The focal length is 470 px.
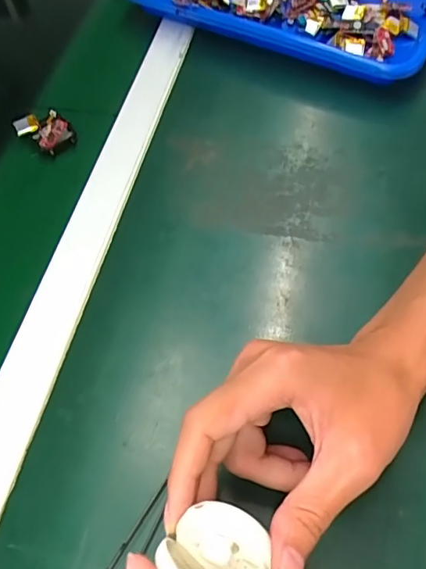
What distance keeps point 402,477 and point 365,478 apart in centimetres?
8.0

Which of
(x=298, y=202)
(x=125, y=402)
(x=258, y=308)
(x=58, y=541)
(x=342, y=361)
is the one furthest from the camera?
(x=298, y=202)

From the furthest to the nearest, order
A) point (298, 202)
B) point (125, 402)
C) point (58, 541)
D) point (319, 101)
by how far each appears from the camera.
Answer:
point (319, 101), point (298, 202), point (125, 402), point (58, 541)

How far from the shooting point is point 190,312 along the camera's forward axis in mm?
337

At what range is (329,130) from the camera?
17.03 inches

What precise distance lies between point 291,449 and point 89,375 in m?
0.142

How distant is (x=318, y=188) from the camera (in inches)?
15.38

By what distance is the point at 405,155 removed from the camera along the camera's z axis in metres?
0.401

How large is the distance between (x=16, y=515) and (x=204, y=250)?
8.32 inches

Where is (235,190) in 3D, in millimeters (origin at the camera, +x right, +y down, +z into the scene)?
(19, -77, 388)

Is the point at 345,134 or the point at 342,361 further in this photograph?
the point at 345,134

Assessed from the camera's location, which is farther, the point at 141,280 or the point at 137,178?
the point at 137,178

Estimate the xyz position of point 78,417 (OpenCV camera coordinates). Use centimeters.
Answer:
(-8.6, 8.6, 30.8)

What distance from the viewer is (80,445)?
0.977 feet

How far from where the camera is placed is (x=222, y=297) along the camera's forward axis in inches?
13.64

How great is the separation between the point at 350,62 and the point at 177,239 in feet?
0.771

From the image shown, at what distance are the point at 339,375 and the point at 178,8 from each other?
0.419m

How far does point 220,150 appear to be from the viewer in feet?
1.321

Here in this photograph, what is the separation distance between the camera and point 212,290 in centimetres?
34.9

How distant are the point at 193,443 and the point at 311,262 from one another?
0.615 feet

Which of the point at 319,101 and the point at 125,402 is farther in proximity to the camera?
the point at 319,101

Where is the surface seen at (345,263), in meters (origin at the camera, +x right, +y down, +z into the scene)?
(0.101, -0.016, 0.360)

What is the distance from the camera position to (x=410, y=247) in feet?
1.190
